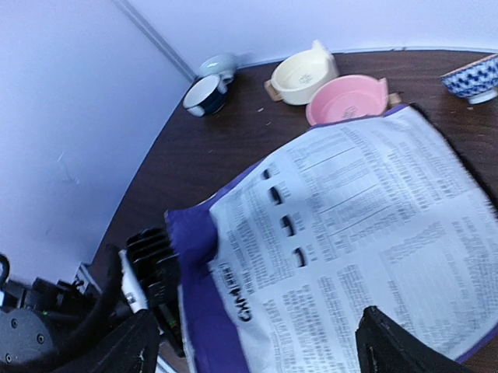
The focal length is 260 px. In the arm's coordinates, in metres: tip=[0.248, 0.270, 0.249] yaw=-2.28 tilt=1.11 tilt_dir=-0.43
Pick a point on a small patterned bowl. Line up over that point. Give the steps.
Small patterned bowl: pixel (472, 81)
Spot straight below the gripper: (327, 332)
Offset right in the image ≈ 0.248 m
Offset up in the image ≈ 0.246 m
Image right, in the arm's axes = (cos(yaw), sin(yaw)) = (cos(-2.28), sin(-2.28)) = (-0.651, -0.759)
Image up, in the arm's axes = (-sin(yaw), cos(yaw)) = (0.759, -0.651)
Move = offset right * image right + offset up * image up = 0.248 * (-0.651, -0.759) + 0.246 * (0.759, -0.651) = (0.025, -0.348) m
Target = tip + move = (0.248, 0.270) + (0.025, -0.348) = (0.273, -0.078) m
Distance to move = sqrt(0.025^2 + (-0.348)^2) = 0.349 m
Lined up before the move (within 0.02 m)? 0.349 >= 0.02, so no
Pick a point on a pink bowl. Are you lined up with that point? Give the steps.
Pink bowl: pixel (350, 96)
Spot straight below the gripper: (327, 332)
Offset right in the image ≈ 0.072 m
Offset up in the image ≈ 0.346 m
Image right, in the arm's axes = (cos(yaw), sin(yaw)) = (cos(-2.28), sin(-2.28)) = (-0.651, -0.759)
Image up, in the arm's axes = (-sin(yaw), cos(yaw)) = (0.759, -0.651)
Move = offset right * image right + offset up * image up = 0.072 * (-0.651, -0.759) + 0.346 * (0.759, -0.651) = (0.216, -0.280) m
Target = tip + move = (0.248, 0.270) + (0.216, -0.280) = (0.464, -0.010) m
Distance to move = sqrt(0.216^2 + (-0.280)^2) = 0.354 m
Lined up (within 0.02 m)? 0.354 >= 0.02, so no
